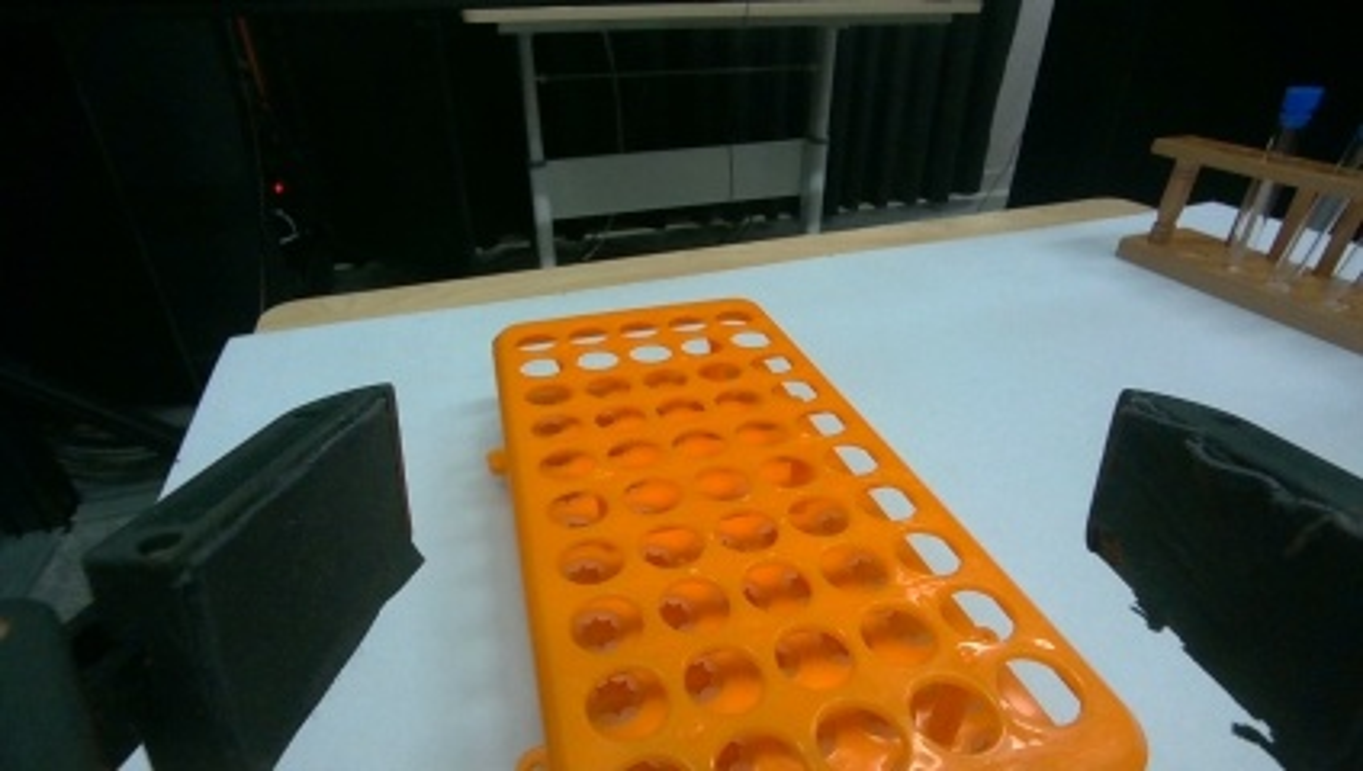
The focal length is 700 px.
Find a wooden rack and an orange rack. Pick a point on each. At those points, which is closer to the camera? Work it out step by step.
Wooden rack: pixel (1181, 252), depth ≈ 48.8 cm
Orange rack: pixel (782, 624), depth ≈ 17.3 cm
Comparison: 17.3 < 48.8
Answer: orange rack
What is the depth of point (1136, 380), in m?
0.368
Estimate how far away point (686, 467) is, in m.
0.228
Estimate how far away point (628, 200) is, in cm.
184.0
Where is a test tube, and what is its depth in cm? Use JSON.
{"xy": [1303, 94], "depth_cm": 40.4}
